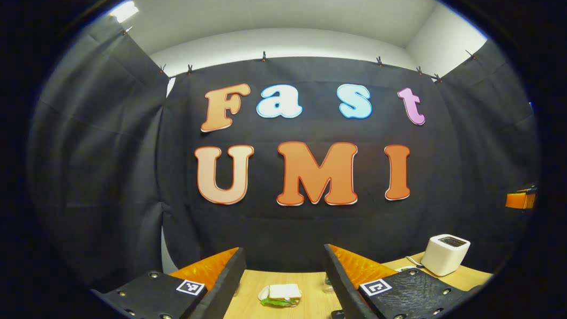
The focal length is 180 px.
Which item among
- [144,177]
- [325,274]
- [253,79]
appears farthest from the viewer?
[253,79]

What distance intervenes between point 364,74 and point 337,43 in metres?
0.420

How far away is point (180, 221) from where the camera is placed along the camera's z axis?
75.5cm

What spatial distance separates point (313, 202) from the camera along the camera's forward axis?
71.4 centimetres

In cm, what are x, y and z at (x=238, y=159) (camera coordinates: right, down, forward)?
(-20.6, -0.1, 77.3)

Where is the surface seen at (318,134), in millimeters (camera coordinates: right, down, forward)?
(161, -130, 759)

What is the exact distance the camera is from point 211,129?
2.729 ft

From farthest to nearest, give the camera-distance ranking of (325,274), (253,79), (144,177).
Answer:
(253,79), (144,177), (325,274)

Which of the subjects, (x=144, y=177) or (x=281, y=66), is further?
(x=281, y=66)

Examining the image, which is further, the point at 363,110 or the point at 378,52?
the point at 378,52

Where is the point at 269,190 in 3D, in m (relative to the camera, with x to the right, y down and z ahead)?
(-0.061, 0.153, 0.742)

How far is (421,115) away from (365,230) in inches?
30.73

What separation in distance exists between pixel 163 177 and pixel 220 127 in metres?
0.450

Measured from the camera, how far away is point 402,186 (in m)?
0.672

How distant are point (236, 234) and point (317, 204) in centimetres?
41.8

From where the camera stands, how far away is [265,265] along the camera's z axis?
0.692 meters

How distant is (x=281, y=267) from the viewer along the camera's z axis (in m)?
0.683

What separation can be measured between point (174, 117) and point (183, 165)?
35.2 centimetres

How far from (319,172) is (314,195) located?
11.8cm

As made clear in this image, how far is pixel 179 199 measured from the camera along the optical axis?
784mm

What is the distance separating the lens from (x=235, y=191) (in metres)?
0.758

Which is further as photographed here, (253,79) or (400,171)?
(253,79)

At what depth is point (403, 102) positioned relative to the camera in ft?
2.433
